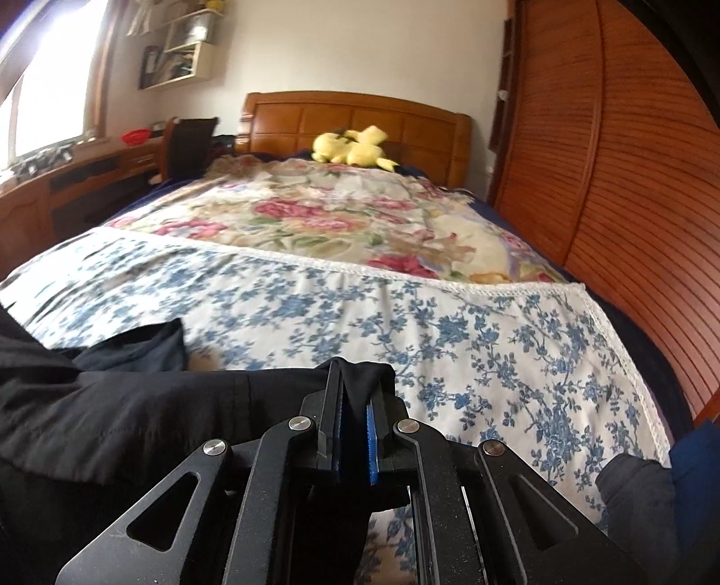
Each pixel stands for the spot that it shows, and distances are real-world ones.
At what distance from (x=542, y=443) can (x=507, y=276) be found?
1.144 feet

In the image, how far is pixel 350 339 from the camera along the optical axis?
0.341 metres

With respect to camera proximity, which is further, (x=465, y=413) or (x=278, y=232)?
(x=278, y=232)

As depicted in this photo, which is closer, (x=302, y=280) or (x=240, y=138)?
(x=302, y=280)

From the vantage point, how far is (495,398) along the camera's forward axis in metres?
0.266

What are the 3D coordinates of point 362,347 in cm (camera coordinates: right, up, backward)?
(1.3, -5.9, -33.1)

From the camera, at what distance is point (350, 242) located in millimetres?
617

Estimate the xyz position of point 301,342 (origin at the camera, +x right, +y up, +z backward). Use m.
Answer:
(-0.061, -0.053, -0.330)

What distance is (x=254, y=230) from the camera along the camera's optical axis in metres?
0.630

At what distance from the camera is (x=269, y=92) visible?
1382 millimetres

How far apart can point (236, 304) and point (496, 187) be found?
136.1 centimetres

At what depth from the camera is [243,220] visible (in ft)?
2.218

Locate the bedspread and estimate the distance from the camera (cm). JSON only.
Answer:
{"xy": [450, 324], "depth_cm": 37.2}

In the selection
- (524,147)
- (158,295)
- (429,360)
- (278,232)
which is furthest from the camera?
(524,147)

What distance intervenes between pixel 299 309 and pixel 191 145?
124.1cm

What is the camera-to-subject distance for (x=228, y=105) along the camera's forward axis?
1429 millimetres

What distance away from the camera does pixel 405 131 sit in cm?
140.1

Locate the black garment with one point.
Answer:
(135,405)

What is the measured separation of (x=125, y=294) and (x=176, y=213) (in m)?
0.461
